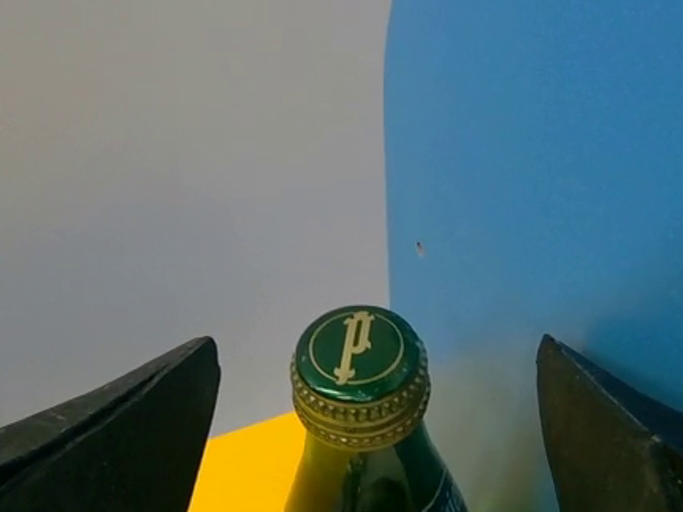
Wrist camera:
1. What's the distance from my viewpoint to point [433, 232]?
21.9 centimeters.
2. Tell me the distance between point [301, 496] and point [202, 5].
21.7 centimeters.
3. distance camera point [257, 48]
29.5 centimeters.
4. Which one's nearer, point [301, 496] or point [571, 446]?
Point [571, 446].
5. What is the depth value of point [202, 5]?
28.1 centimeters.
